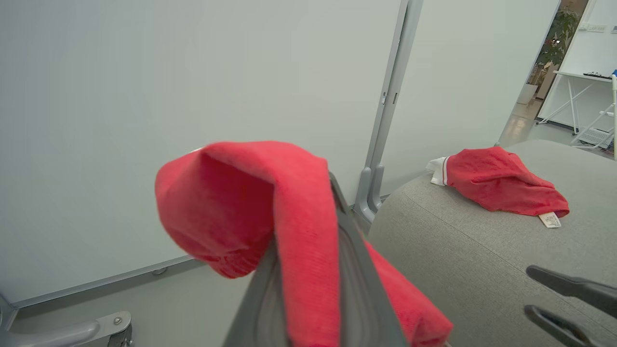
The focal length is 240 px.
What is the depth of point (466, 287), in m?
0.41
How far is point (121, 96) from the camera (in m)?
0.40
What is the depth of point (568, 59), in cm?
283.4
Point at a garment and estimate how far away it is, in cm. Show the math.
Pixel: (487, 172)
Endpoints: (487, 209), (514, 154)
Apparent size = sqrt((514 - 487)**2 + (209 - 154)**2) = 61 px
True size ~ 11.5 cm
Distance = focal length * true size / apparent size = 240 * 11.5 / 61 = 45.2 cm
